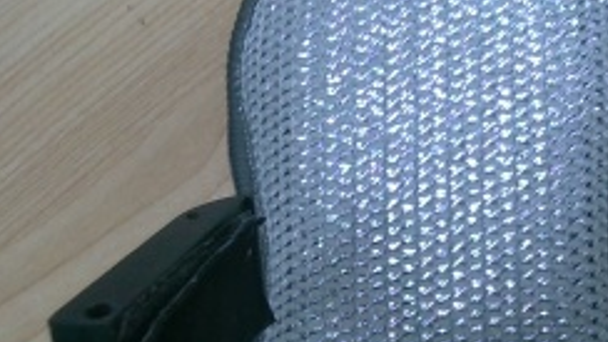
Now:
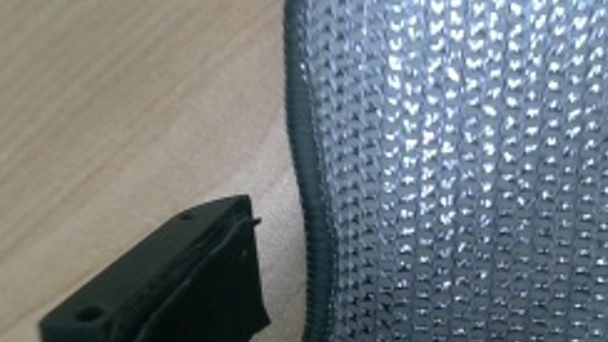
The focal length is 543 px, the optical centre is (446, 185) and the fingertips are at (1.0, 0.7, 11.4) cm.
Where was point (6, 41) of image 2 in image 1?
[27, 79]
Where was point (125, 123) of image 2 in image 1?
[107, 141]
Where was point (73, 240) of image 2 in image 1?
[55, 236]
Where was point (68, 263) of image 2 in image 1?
[49, 254]
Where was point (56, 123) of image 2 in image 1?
[55, 141]
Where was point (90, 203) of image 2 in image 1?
[72, 205]
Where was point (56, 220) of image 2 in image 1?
[43, 219]
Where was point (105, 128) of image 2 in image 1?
[92, 145]
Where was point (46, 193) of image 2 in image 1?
[39, 196]
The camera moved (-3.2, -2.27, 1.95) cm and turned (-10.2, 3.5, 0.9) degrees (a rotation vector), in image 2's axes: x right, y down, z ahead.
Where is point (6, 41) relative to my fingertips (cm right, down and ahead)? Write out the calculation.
Match in image 1: (27, 79)
Lens distortion: small
With the camera's turn undone = (27, 79) rotated by (10.2, -3.5, -0.9) degrees = (-56, -27)
Disparity in y = -27 − 41 = -68 px
Pixels from centre = -27 − 185 = -212 px
Depth = (focal length × move down − pixels from centre × move ahead) / disparity = (543 × (-2.27) − (-212) × 1.95) / (-68) = (-1232.61 − (-413.4)) / (-68) = -819.21 / (-68) = 12.0 cm
Right of the camera ≈ -9.9 cm
Down from the camera ≈ -3.2 cm
From the fingertips = (right, down, depth) − fingertips = (-9.9, -3.2, 12.0) − (1.0, 0.7, 11.4) = (-10.9, -3.9, 0.6) cm
Between the fingers? no
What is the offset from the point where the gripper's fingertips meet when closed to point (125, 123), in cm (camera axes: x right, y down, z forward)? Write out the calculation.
Match in image 1: (107, 141)
Lens distortion: small
With the camera's turn undone = (107, 141) rotated by (10.2, -3.5, -0.9) degrees = (46, 43)
Disparity in y = 43 − 123 = -80 px
Pixels from centre = 43 − 185 = -142 px
Depth = (focal length × move down − pixels from centre × move ahead) / disparity = (543 × (-2.27) − (-142) × 1.95) / (-80) = (-1232.61 − (-276.9)) / (-80) = -955.71 / (-80) = 11.9 cm
Right of the camera = (x − centre x) × depth / focal length = (125 − 446) × 11.9 / 543 = -7.0 cm
Down from the camera = (y − centre y) × depth / focal length = (123 − 185) × 11.9 / 543 = -1.4 cm
From the fingertips = (right, down, depth) − fingertips = (-7.0, -1.4, 11.9) − (1.0, 0.7, 11.4) = (-8.0, -2.1, 0.5) cm
Between the fingers? no
